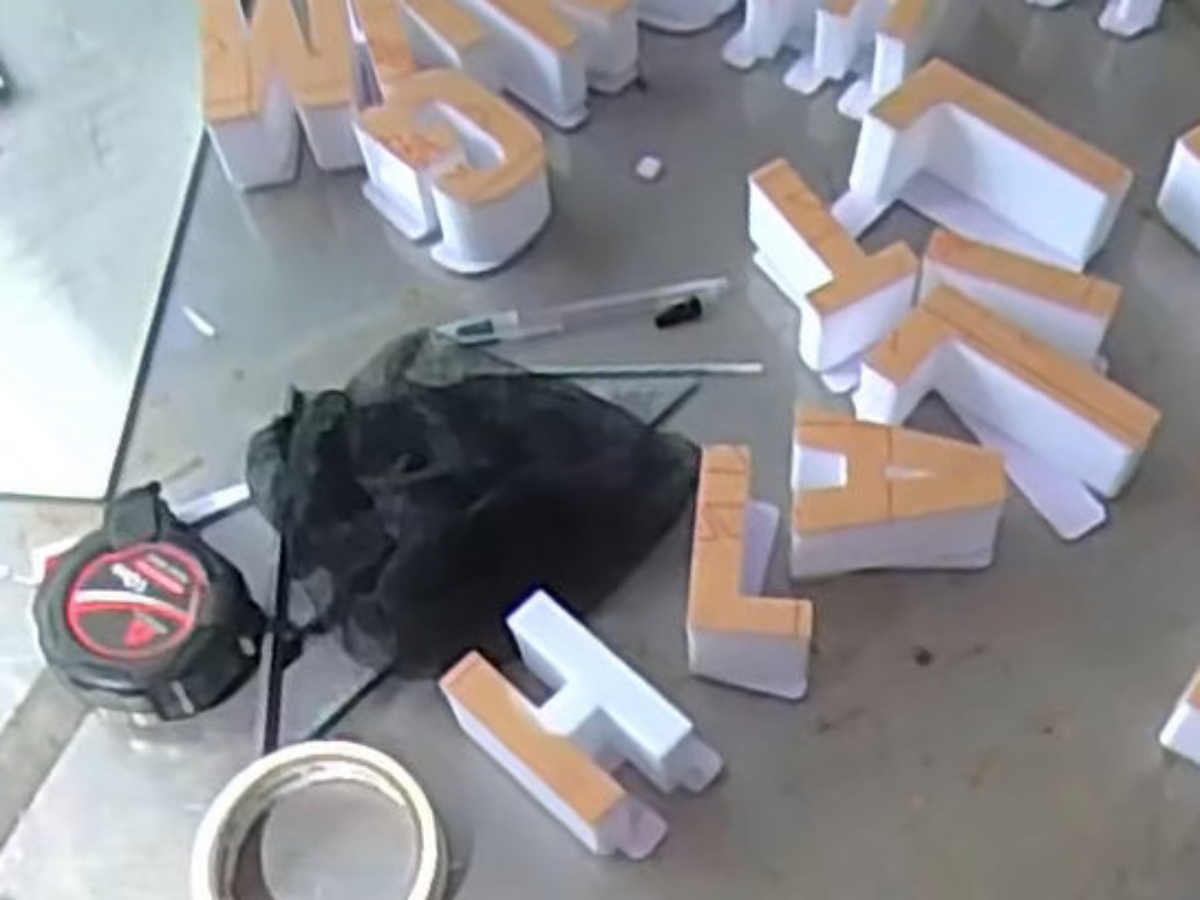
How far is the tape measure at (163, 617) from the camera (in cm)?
60.8
